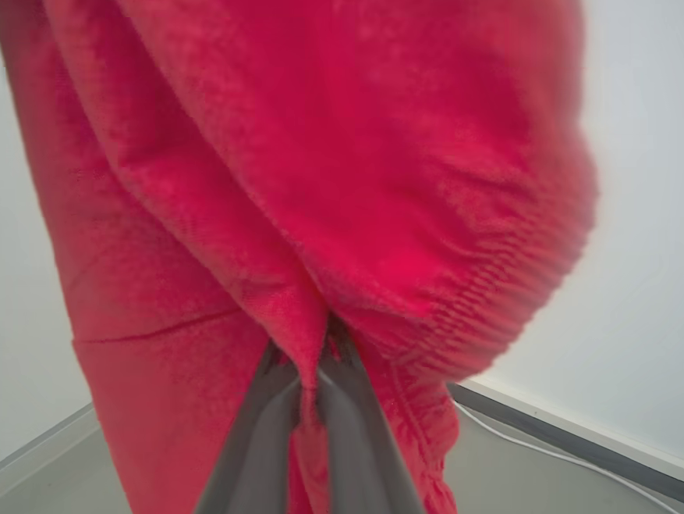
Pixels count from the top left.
Give me the range from the camera to the spot at (37, 408). In inches, please. Number only.

21.8

Can you tell how far the spot at (10, 290) is from the camera, in inches? Number only.

20.0

Give me the range from the camera to the spot at (47, 444). In inches, please. Number only.

22.0

Which is closest to the camera between the spot at (35, 469) and the spot at (643, 96)?

spot at (643, 96)

what is distance of the spot at (629, 287) to the camera
In inches, please. Number only.

19.4

i need the depth for the spot at (611, 282)
In inches, please. Number only.

19.8

